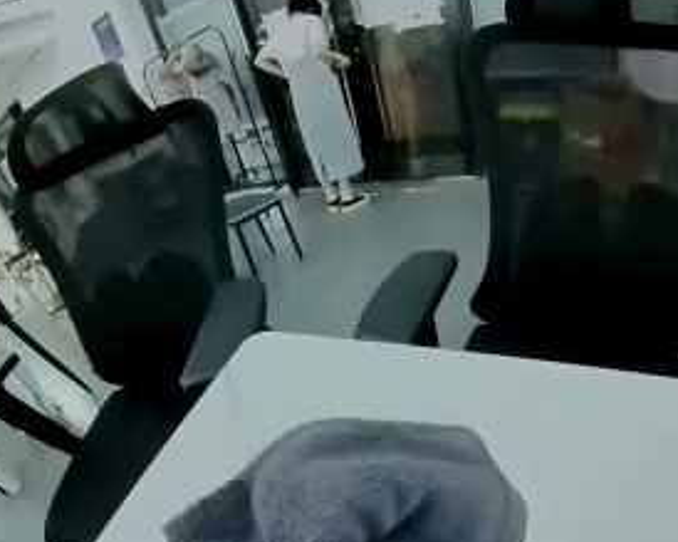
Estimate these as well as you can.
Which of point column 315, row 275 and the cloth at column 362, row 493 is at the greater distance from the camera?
point column 315, row 275

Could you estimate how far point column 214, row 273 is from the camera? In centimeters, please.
It's 75.4 cm away.

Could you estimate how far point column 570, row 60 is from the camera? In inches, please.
Maybe 21.4 in.

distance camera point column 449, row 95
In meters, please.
I'd estimate 2.625 m.

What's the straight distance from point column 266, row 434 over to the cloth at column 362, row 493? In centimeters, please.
Roughly 20.6 cm.

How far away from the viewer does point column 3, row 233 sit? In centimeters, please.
Approximately 470.3 cm.

